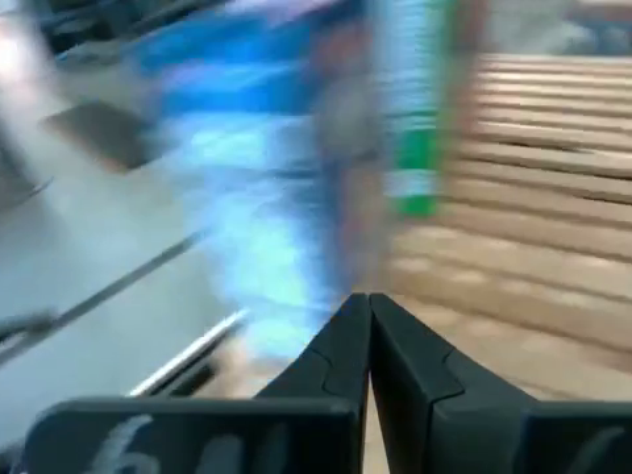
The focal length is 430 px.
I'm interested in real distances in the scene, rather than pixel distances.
(1) Distance of the spot at pixel (4, 194) relative to the spot at pixel (105, 395)?
Solution: ~6.1ft.
(2) Judge whether the spot at pixel (105, 395) lies more than 3ft away from the camera. Answer yes or no.
Solution: Yes.
(3) Between the spot at pixel (132, 229) and the spot at pixel (175, 221), how far is it?
Solution: ~0.7ft.
(4) does the spot at pixel (132, 229) sit further than 10ft away from the lens
Answer yes or no.
Solution: No.
(5) the depth at the spot at pixel (4, 194)?
Solution: ~8.4ft.
